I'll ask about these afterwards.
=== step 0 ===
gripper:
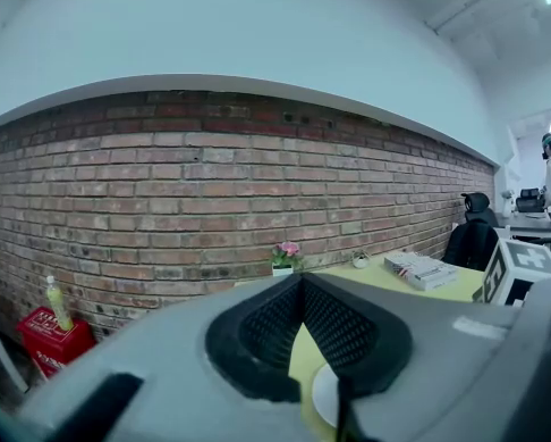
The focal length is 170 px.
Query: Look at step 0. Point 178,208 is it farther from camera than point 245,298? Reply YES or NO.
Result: YES.
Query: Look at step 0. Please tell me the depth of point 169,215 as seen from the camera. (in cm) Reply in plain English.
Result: Relative to the camera, point 169,215 sits at a depth of 54.9 cm.
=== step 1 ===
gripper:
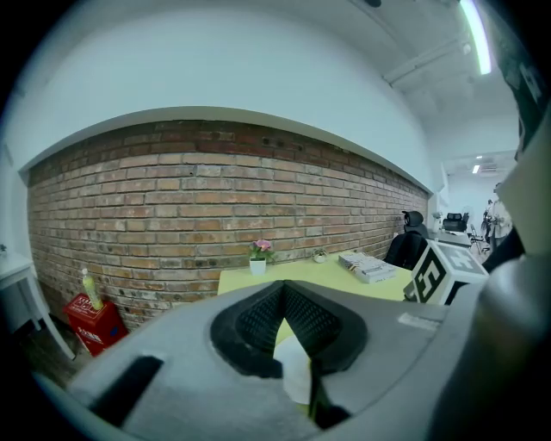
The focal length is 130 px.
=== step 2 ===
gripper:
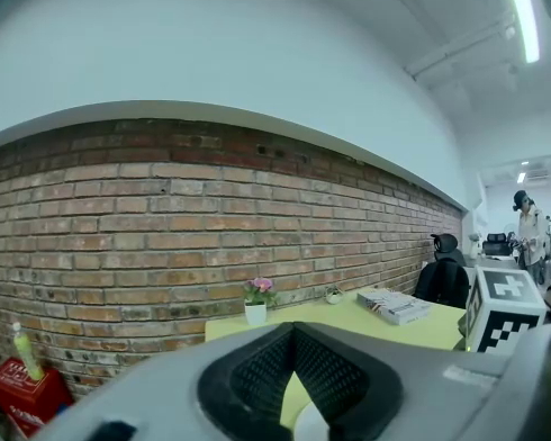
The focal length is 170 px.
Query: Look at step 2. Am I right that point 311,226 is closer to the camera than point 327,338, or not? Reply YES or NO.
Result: NO.
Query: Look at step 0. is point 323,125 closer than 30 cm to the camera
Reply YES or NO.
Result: NO.
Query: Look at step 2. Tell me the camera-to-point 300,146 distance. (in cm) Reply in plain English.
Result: In camera coordinates, point 300,146 has a depth of 72.6 cm.
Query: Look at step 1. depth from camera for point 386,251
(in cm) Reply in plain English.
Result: The camera is separated from point 386,251 by 103.1 cm.
